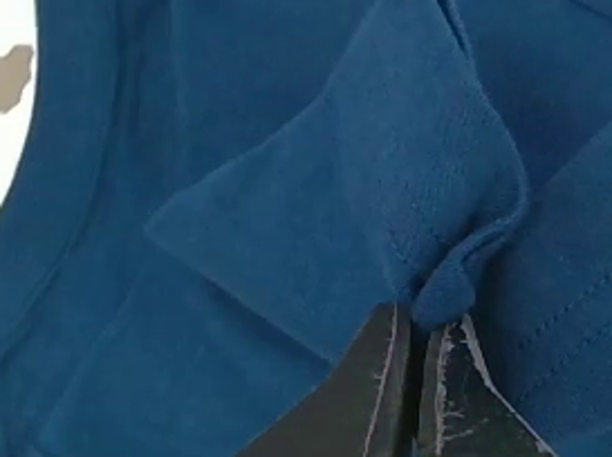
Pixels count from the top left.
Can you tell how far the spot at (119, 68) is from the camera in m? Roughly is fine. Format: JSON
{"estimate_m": 0.27}
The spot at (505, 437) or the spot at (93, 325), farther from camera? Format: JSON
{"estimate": "spot at (93, 325)"}
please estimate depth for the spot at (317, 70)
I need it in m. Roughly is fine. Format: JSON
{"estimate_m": 0.25}
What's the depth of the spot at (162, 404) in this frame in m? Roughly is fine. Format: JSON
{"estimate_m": 0.28}
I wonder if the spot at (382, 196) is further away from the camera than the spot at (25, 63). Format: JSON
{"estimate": false}
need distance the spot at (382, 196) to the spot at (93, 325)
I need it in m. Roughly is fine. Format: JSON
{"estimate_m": 0.16}
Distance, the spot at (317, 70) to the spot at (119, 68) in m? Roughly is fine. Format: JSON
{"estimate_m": 0.06}
